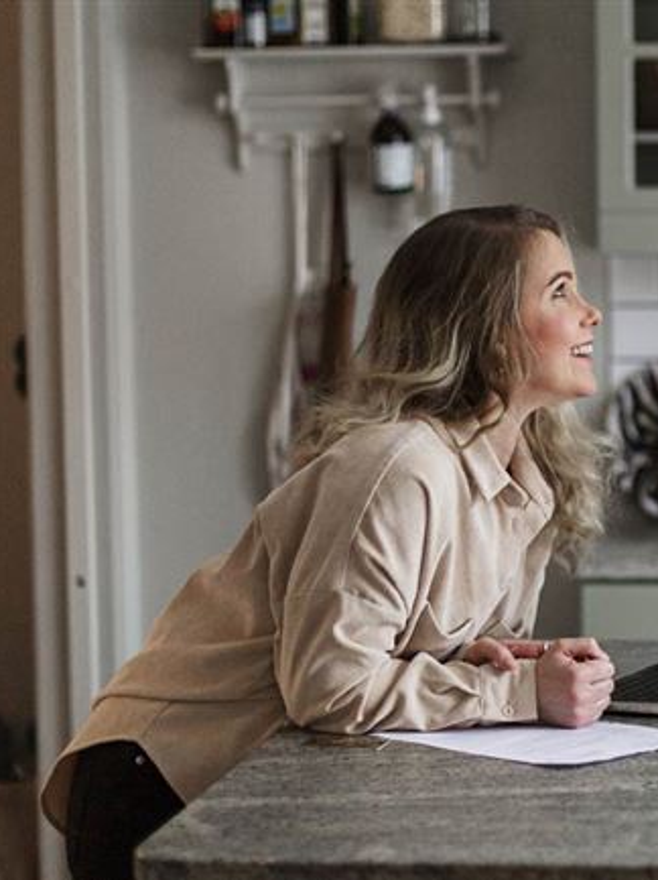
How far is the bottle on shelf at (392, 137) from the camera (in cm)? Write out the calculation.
Edge pixels: (383, 91), (390, 196)
Real size: about 19.6 cm
Size in the image = sqrt((390 - 383)^2 + (196 - 91)^2) = 105 px
Focal length: about 2190 px
Distance = focal length * real size / size in the image = 2190 * 19.6 / 105 = 408.8 cm
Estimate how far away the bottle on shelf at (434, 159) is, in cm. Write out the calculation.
Edge pixels: (436, 85), (438, 215)
Real size: about 24.4 cm
Size in the image = sqrt((438 - 436)^2 + (215 - 85)^2) = 130 px
Distance = focal length * real size / size in the image = 2190 * 24.4 / 130 = 411.0 cm
